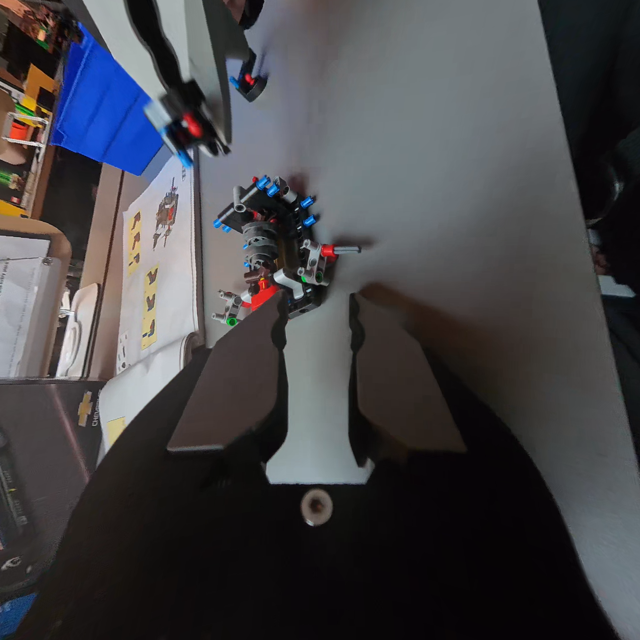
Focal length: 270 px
[request] please estimate depth for point (609, 357)
Answer in a sentence.
[reply] The depth of point (609, 357) is 3.6 in.
[request] What depth does the camera see point (559, 468) at? Answer in a sentence.
[reply] From the lens, point (559, 468) is about 3.7 in away.
[request] Which sits further from the lens, point (13, 294) or point (588, 311)? Answer in a sentence.
[reply] Of point (588, 311) and point (13, 294), the camera is farther from point (13, 294).
[request] Please tell me whether point (306, 77) or point (68, 170) is farther from the camera. Answer in a sentence.
[reply] Of point (306, 77) and point (68, 170), the more distant from the viewpoint is point (68, 170).
